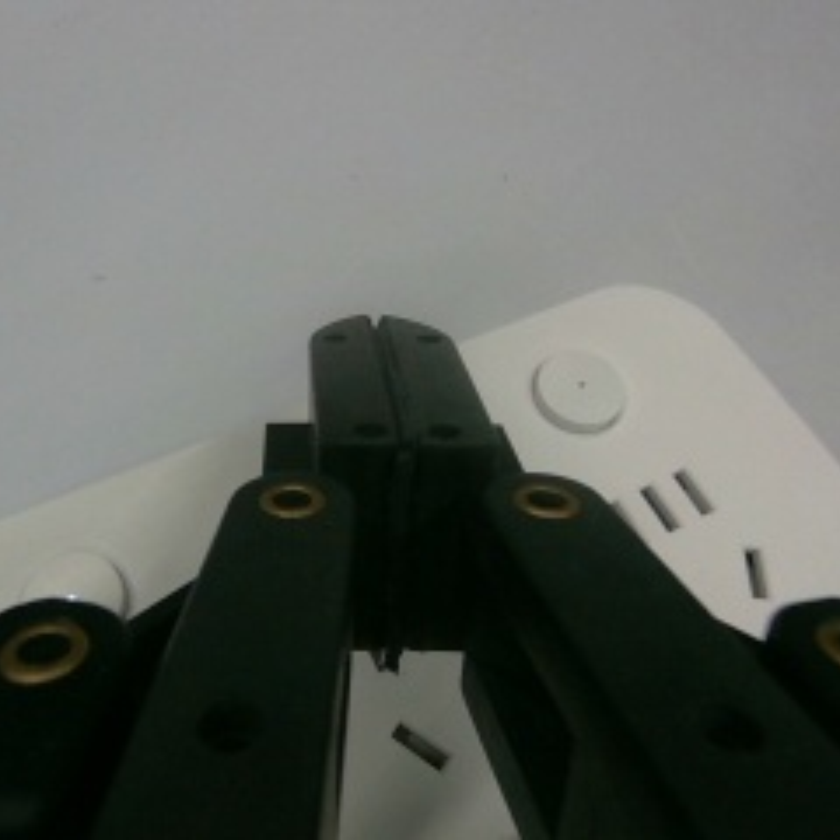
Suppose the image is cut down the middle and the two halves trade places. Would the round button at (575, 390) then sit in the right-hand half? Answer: no
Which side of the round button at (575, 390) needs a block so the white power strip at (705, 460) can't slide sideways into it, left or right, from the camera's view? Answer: right
